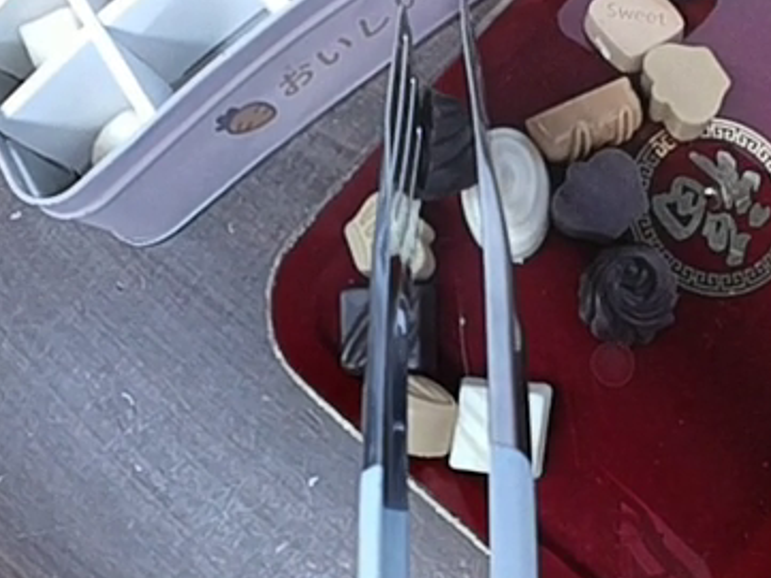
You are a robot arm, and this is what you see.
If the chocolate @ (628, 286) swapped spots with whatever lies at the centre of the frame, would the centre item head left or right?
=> Right
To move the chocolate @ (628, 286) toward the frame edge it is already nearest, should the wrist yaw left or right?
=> Left
